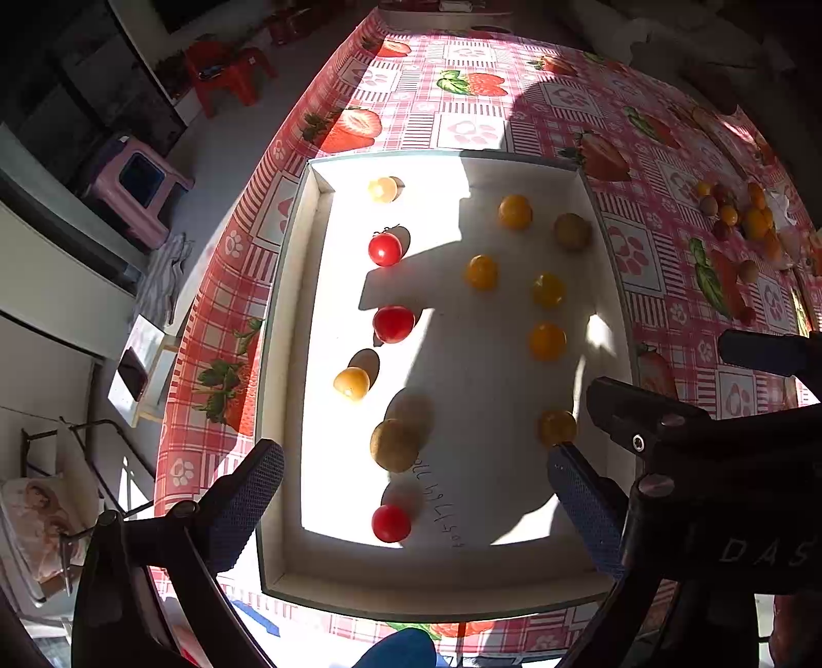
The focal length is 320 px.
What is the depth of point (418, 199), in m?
0.220
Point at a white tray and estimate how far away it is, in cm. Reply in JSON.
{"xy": [463, 374], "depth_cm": 18.4}
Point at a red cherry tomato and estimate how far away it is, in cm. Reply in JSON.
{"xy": [389, 522], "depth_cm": 14.8}
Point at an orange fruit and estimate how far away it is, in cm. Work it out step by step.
Position in the image: (546, 341)
Edges: (547, 322), (547, 360)
Span in the image = 360 - 322 = 38 px
Actual span ≈ 2.2 cm
Depth = focal length * actual span / span in the image = 320 * 2.2 / 38 = 18.5 cm
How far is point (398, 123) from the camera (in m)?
0.257
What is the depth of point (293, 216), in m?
0.186
